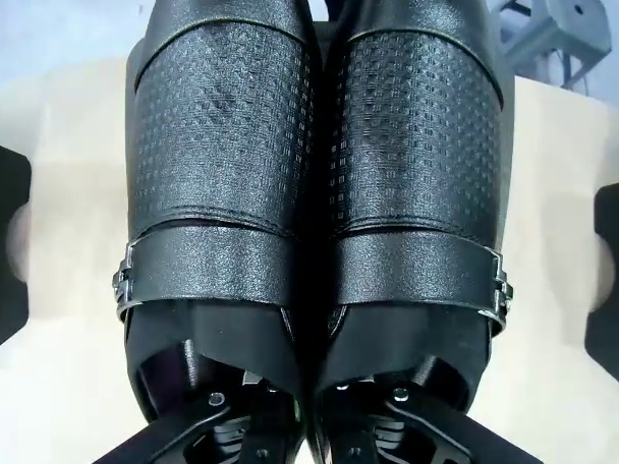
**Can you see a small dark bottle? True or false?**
False

